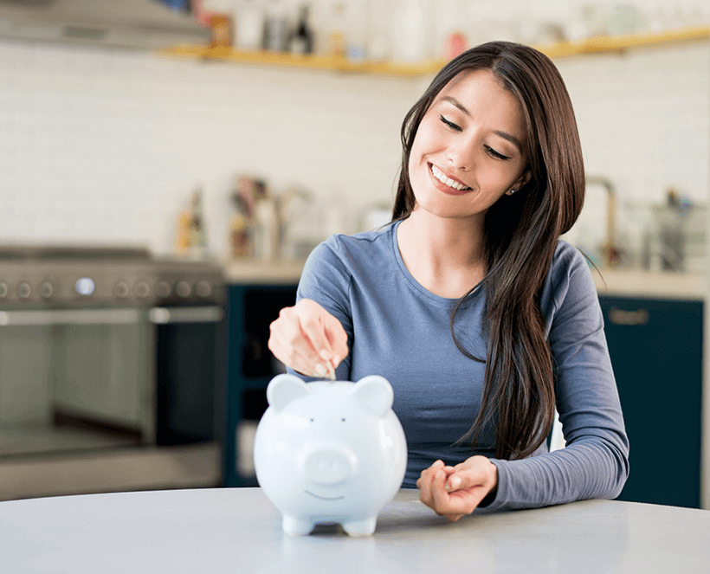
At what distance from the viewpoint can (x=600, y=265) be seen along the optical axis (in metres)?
3.76

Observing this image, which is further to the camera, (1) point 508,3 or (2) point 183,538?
(1) point 508,3

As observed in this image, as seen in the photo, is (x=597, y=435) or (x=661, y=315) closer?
(x=597, y=435)

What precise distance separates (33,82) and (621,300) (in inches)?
101

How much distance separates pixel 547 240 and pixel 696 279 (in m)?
1.92

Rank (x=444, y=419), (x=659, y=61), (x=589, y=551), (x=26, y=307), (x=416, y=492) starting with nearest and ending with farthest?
(x=589, y=551) → (x=416, y=492) → (x=444, y=419) → (x=26, y=307) → (x=659, y=61)

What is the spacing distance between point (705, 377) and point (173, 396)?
6.34 feet

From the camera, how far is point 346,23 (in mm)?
4586

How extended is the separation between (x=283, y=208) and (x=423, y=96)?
298 centimetres

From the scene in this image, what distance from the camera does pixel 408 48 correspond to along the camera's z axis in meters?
4.54

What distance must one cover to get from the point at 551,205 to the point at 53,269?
2.29 m

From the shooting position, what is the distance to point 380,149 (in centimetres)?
474

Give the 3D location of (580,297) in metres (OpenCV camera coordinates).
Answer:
(0.36, 0.02, 1.47)

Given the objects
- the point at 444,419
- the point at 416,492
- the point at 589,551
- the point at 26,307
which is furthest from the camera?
the point at 26,307

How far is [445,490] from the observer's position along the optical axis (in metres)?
1.03

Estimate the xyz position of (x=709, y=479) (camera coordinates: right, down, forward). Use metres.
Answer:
(1.19, 0.64, 3.06)

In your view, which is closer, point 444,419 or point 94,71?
point 444,419

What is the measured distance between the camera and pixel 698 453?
3.12 m

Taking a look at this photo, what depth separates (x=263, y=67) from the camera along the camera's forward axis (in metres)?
4.38

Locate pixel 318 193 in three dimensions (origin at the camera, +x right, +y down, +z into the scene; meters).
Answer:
(-0.18, -0.47, 4.55)

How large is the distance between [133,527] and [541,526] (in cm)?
46

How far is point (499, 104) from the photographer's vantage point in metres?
1.36

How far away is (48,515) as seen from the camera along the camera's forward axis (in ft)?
3.39
